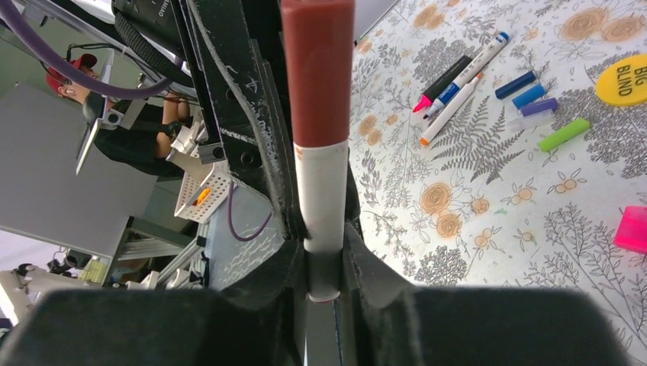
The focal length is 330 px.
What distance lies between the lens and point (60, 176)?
78.96 inches

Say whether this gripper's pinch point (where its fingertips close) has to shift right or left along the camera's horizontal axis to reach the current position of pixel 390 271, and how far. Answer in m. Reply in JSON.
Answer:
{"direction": "right", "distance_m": 0.018}

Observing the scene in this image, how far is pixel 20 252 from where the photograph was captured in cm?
234.3

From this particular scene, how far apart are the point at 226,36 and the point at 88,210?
2.44m

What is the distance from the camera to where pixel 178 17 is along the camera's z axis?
0.494 feet

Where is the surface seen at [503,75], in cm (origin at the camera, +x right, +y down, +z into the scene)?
(21.2, -13.3, 39.3)

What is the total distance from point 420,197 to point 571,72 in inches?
7.90

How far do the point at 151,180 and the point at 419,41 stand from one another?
7.803 feet

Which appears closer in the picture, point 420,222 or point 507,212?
point 507,212

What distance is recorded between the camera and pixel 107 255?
2047mm

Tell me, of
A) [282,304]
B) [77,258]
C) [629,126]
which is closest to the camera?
[282,304]

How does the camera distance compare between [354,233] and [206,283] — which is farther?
[206,283]

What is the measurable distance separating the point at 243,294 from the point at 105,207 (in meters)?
2.51

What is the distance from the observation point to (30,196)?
1.87m

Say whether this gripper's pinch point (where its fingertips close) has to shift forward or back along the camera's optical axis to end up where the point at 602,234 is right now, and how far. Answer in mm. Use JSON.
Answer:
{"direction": "forward", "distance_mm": 106}

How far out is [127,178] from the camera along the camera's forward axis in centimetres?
229.7

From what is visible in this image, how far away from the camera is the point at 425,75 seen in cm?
50.1

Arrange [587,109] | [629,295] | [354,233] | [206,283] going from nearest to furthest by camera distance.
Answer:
[354,233], [629,295], [587,109], [206,283]

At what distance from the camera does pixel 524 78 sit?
0.36m

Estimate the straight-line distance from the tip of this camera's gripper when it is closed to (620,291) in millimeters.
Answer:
235

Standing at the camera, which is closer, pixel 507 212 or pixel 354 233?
pixel 354 233

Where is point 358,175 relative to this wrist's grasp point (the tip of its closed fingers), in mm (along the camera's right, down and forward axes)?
(51, -36, 368)

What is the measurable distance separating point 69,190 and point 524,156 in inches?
96.77

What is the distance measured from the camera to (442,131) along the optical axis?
1.404ft

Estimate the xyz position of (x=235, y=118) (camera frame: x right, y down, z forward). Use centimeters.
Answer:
(-3.9, -3.0, 14.3)

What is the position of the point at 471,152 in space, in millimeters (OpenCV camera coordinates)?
(168, -40, 380)

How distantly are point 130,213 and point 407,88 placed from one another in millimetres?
2280
